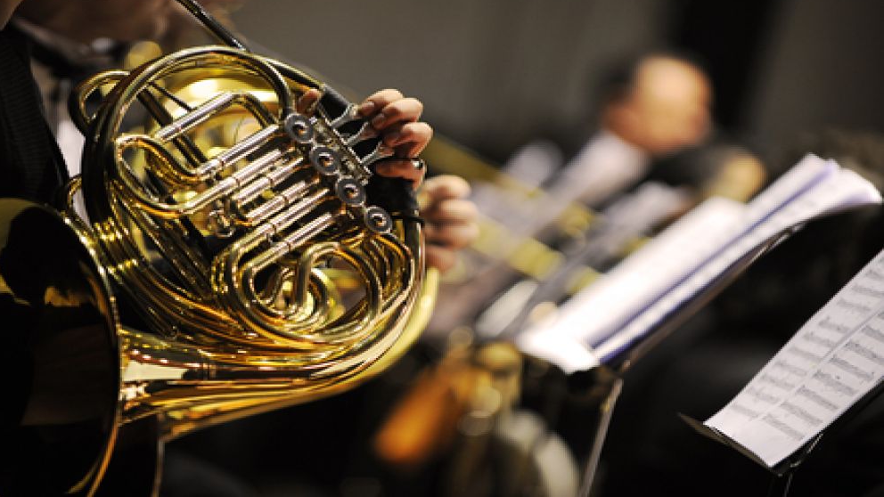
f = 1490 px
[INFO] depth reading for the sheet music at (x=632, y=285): 164 cm
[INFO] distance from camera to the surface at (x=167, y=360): 131 cm
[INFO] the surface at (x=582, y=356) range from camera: 159 cm
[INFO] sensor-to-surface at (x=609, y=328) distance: 161 cm
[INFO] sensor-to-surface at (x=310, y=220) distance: 141 cm
